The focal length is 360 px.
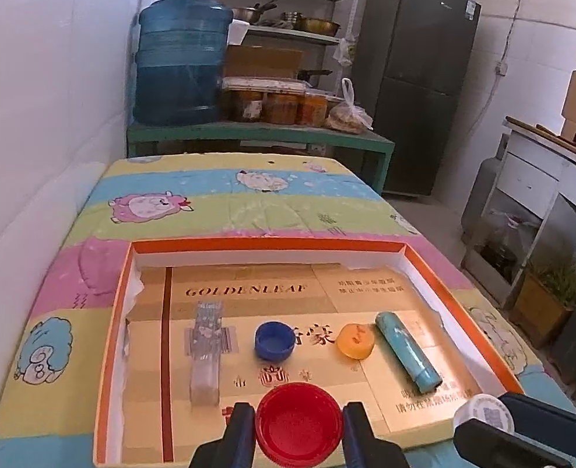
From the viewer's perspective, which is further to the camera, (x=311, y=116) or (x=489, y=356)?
(x=311, y=116)

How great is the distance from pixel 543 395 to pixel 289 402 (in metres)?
0.294

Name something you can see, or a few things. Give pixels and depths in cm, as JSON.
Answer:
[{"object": "orange-rimmed box", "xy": [111, 355], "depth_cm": 20.7}, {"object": "red cap", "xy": [298, 431], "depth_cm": 10.8}]

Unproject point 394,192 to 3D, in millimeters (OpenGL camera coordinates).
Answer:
(690, 289, -2278)

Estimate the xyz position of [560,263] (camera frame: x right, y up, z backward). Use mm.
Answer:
(1141, -50, -1194)

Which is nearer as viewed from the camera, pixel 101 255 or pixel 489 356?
pixel 489 356

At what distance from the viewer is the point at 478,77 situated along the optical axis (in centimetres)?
197.8

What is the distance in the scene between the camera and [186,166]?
2.133 feet

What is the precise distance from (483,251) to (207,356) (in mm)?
1611

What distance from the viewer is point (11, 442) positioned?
0.500 ft

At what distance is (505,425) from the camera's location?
0.401 feet

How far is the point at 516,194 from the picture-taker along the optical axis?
126.8 cm

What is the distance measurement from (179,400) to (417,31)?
2170 millimetres

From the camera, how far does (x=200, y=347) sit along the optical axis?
22.8 centimetres

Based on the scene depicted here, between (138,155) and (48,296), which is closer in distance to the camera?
(48,296)

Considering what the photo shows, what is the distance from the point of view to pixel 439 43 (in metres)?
1.800

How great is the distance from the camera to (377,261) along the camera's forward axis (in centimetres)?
39.5

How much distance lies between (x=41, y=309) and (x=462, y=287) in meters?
0.462
